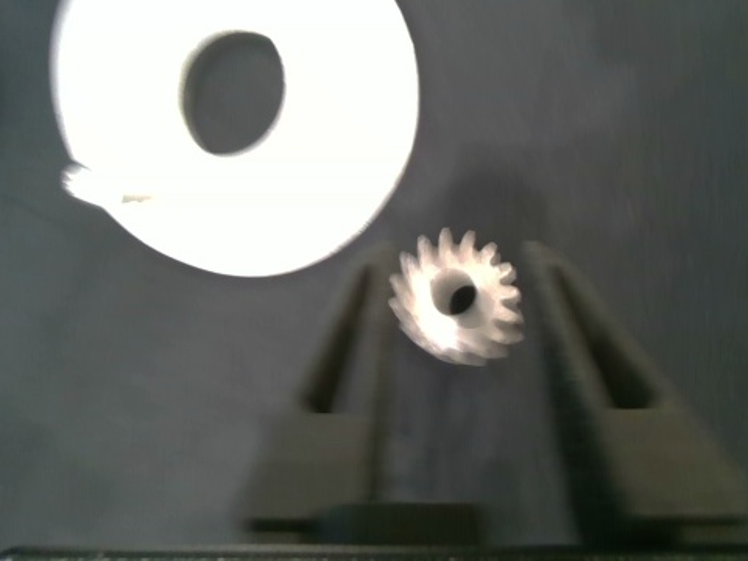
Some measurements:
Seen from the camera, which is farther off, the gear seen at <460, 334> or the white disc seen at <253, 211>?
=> white disc
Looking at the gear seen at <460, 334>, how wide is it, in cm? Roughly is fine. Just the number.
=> 3
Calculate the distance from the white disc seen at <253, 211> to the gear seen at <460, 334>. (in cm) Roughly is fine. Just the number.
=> 10
